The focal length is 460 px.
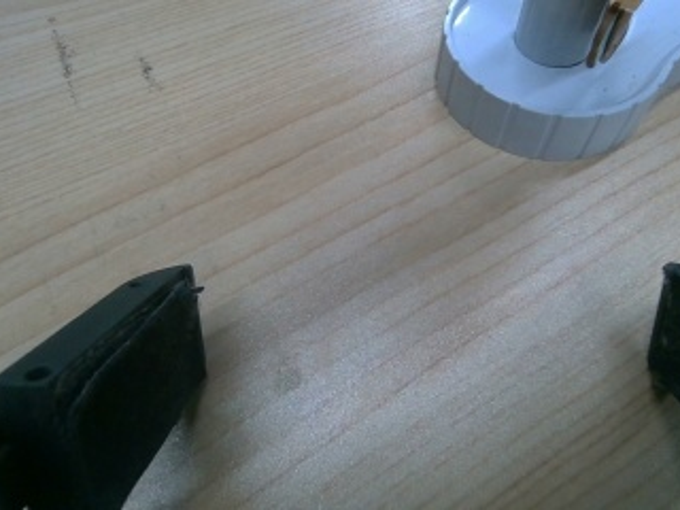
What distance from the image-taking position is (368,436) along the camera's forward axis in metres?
0.089

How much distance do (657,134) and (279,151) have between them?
100 mm

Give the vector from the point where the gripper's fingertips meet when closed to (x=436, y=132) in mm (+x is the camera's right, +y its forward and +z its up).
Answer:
(7, 9, 40)

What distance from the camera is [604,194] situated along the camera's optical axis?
108 mm

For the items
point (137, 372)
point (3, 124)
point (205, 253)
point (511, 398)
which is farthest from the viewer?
point (3, 124)

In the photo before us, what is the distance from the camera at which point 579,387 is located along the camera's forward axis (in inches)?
3.50

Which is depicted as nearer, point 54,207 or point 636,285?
point 636,285

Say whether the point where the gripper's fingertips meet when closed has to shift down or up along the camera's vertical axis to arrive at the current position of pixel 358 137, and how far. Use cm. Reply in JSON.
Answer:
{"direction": "up", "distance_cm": 3.9}

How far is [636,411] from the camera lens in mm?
86

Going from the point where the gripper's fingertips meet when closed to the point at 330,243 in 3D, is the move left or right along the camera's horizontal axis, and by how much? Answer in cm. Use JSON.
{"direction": "left", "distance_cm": 2.1}

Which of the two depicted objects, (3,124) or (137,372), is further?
(3,124)

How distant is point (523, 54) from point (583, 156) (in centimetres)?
3.0

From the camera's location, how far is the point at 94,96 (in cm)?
13.6

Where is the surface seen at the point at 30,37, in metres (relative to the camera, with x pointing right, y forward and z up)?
(-0.095, 0.149, 0.067)

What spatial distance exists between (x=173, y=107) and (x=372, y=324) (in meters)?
0.084

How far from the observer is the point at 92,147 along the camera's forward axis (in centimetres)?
12.7

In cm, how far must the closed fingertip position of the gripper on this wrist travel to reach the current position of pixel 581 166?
5.2

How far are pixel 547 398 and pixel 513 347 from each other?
12 millimetres

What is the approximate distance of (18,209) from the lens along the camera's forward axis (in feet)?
0.393

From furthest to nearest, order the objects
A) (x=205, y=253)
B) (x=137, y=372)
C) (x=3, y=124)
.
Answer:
(x=3, y=124) → (x=205, y=253) → (x=137, y=372)

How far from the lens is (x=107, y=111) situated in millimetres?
133

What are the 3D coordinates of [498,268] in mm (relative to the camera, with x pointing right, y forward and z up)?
(36, 102, -3)

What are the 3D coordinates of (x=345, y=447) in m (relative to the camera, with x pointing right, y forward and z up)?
(0.001, 0.088, -0.037)

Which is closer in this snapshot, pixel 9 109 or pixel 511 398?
pixel 511 398

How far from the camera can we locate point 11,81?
0.461ft

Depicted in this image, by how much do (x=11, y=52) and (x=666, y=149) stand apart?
0.189 meters
